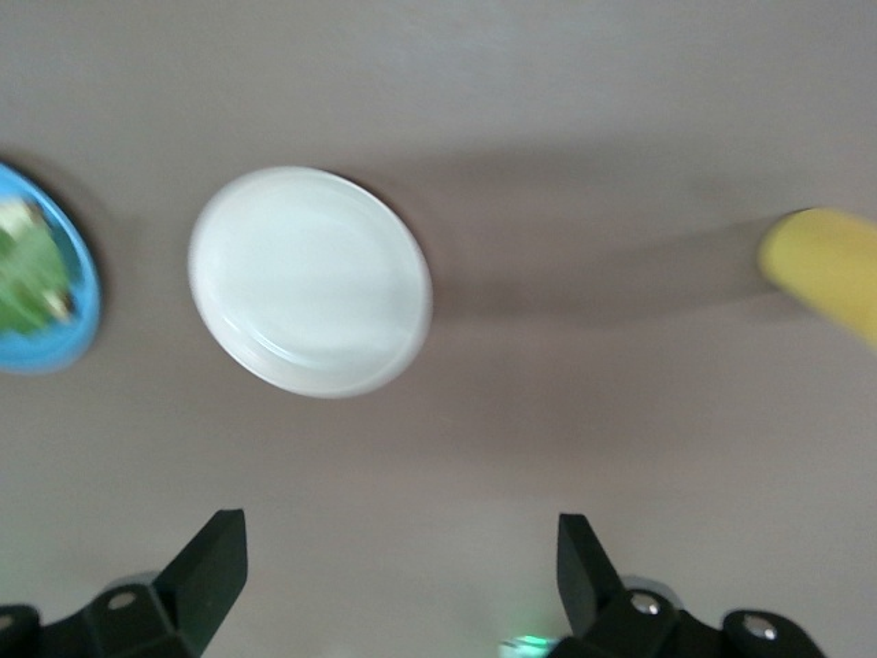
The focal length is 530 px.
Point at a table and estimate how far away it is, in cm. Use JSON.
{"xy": [396, 535], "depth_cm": 58.3}
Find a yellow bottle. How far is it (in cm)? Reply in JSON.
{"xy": [824, 266], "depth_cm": 34.7}
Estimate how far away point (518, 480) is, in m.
0.537
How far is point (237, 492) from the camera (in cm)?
57.6
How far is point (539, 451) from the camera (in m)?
0.520
